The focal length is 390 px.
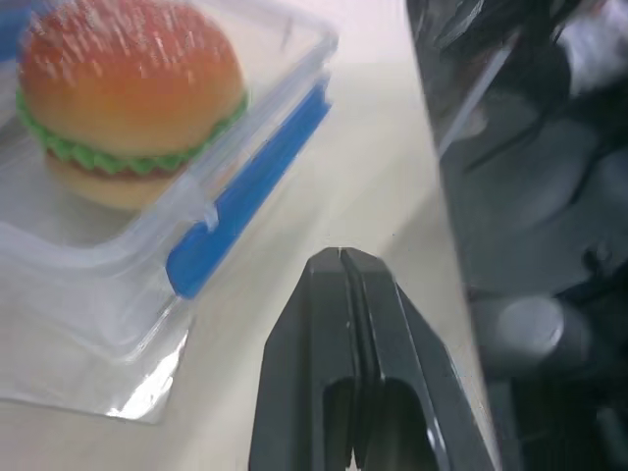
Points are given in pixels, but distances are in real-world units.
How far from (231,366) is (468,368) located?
0.119 metres

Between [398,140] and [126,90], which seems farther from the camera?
[398,140]

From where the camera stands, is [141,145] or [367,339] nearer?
[367,339]

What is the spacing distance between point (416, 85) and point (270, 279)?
0.892 ft

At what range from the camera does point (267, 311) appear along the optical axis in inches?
7.40

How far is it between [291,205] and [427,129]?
16.2cm

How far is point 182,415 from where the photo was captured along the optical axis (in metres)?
0.153

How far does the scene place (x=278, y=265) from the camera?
0.681ft

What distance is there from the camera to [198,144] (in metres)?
0.171

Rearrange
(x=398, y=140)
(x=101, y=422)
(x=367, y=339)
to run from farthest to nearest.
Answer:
(x=398, y=140) → (x=101, y=422) → (x=367, y=339)

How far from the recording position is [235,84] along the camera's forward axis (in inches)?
7.32

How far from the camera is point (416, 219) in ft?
0.842

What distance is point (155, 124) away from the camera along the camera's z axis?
15.7 centimetres

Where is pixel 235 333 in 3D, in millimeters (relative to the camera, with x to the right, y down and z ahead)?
(-36, 44, 178)

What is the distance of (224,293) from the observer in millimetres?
188

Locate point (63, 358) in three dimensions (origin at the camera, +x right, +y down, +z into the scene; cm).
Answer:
(-10.2, 5.0, 15.6)

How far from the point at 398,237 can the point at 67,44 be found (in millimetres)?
192

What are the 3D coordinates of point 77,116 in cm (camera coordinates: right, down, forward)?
(-9.3, -4.8, 15.1)

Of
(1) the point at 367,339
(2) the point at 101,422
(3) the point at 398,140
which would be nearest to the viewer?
(1) the point at 367,339

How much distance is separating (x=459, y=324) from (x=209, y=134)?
16.3 cm

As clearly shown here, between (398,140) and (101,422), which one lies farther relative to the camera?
(398,140)

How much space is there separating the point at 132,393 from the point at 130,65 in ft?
0.430

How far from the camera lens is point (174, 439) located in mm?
147
